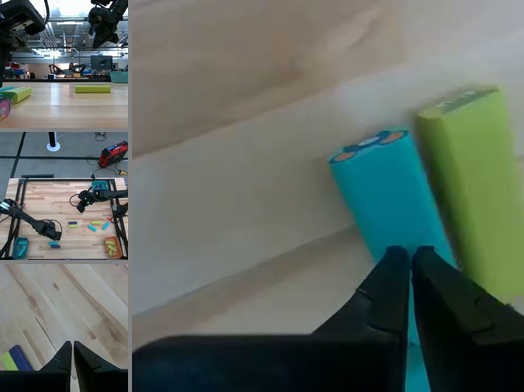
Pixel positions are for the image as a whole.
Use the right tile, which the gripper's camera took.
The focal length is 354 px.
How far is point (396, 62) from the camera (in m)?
0.11
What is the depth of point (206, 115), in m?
0.10
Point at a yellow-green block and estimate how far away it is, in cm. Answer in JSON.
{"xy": [478, 186], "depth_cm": 11.2}
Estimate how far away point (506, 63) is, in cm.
11.5
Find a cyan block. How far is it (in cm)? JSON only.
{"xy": [391, 201], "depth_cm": 10.3}
